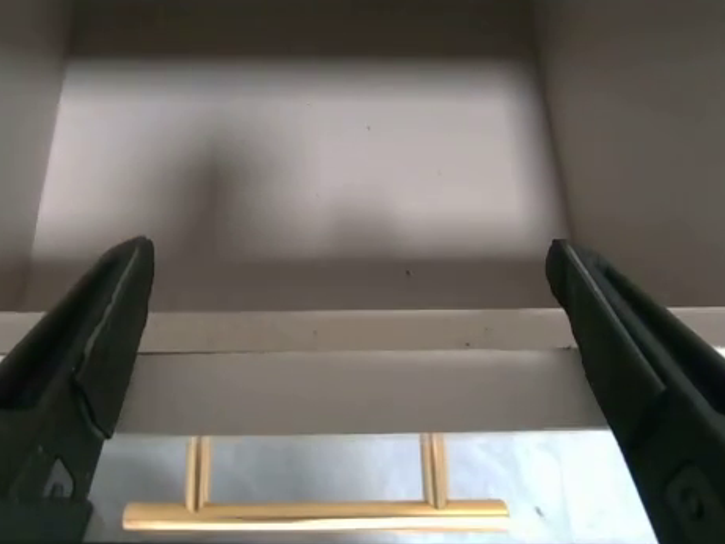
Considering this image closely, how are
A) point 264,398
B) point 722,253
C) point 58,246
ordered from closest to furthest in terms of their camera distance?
point 264,398 < point 722,253 < point 58,246

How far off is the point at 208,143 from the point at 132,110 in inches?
2.13

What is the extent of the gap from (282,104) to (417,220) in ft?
0.39

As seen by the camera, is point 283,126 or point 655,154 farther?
point 283,126

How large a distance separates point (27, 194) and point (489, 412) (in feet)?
0.90

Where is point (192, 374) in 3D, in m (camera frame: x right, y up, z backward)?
(-0.043, -0.026, -0.126)

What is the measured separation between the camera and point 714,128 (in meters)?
0.21

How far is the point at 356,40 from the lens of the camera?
35.5 cm

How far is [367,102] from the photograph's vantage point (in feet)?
1.12

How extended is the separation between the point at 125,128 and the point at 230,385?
0.25m

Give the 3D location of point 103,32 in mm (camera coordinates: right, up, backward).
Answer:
(-177, 164, -331)

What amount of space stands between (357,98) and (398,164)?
0.182ft

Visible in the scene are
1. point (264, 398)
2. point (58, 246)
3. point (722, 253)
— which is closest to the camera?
point (264, 398)

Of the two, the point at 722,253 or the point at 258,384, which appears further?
the point at 722,253

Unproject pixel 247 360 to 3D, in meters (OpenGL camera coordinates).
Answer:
(-0.029, -0.023, -0.128)

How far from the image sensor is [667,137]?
0.786 feet

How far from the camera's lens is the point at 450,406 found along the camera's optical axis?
5.07 inches

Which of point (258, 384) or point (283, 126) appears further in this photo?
point (283, 126)

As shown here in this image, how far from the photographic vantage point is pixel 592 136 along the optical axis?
0.985 ft

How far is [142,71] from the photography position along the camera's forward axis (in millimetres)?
327

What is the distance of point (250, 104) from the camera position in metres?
0.33

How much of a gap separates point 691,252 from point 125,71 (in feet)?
1.09

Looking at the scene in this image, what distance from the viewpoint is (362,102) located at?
0.34m
